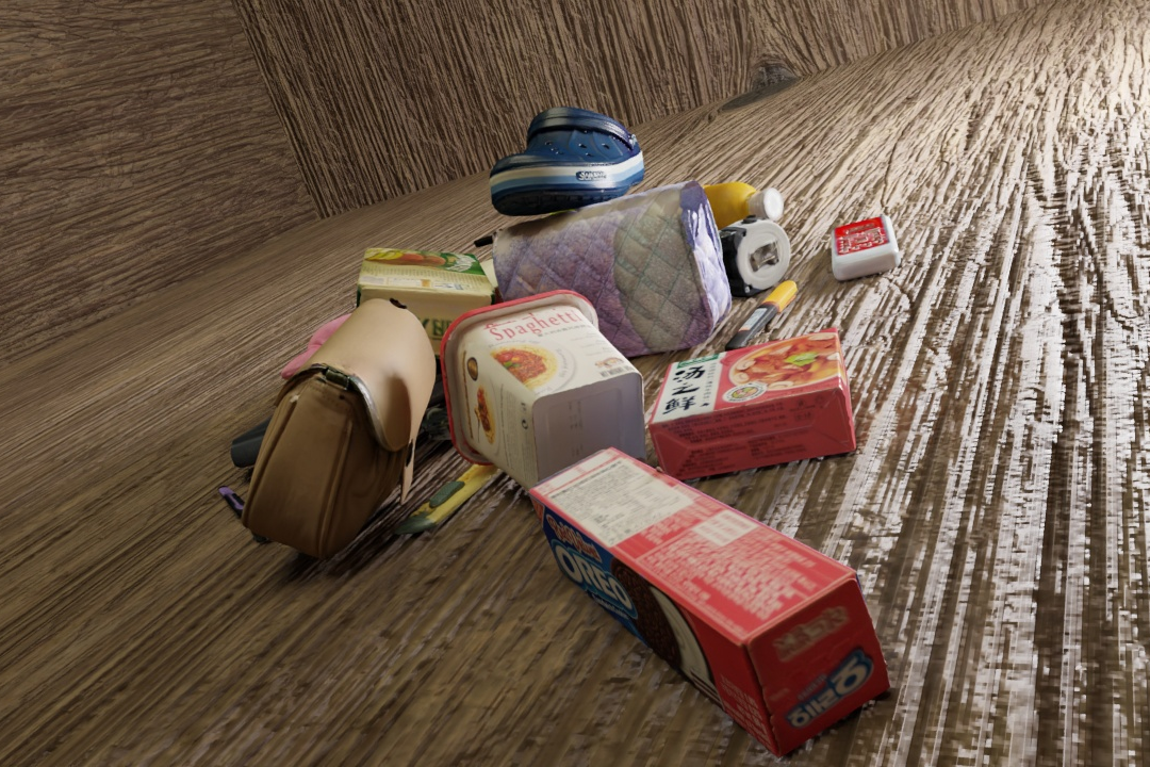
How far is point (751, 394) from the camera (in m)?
0.597
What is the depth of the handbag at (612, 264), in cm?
85.4
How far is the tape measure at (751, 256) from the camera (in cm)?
89.9
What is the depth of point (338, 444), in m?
0.649
